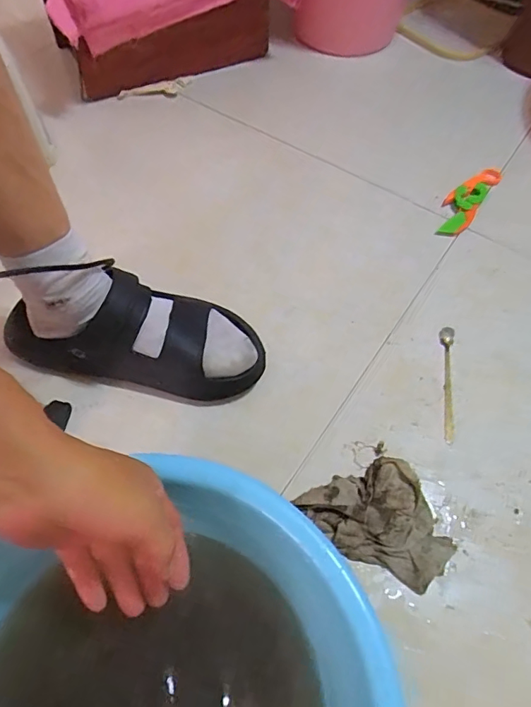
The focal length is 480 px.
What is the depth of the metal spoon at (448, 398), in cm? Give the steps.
Opposite edges: (446, 327), (446, 442)
Actual size across the view: about 13.7 cm
Size in pixels = 442 - 327 = 115 px
Distance from the camera = focal length * actual size / size in pixels = 480 * 13.7 / 115 = 57.2 cm
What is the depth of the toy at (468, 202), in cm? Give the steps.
Opposite edges: (487, 169), (441, 235)
Actual size across the view: about 12.2 cm
Size in pixels = sqrt((487 - 441)^2 + (235 - 169)^2) = 80 px
Distance from the camera = focal length * actual size / size in pixels = 480 * 12.2 / 80 = 73.2 cm
